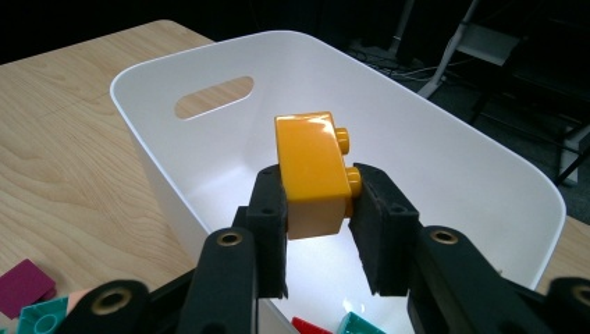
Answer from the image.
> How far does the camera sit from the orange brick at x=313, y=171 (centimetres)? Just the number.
9.3
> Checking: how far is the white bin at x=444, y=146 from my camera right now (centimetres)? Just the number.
22.1
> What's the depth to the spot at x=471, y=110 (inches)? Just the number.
66.1
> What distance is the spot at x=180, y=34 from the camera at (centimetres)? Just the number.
56.1
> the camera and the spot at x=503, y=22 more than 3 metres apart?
no
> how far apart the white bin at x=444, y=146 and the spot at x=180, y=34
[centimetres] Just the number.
52.4
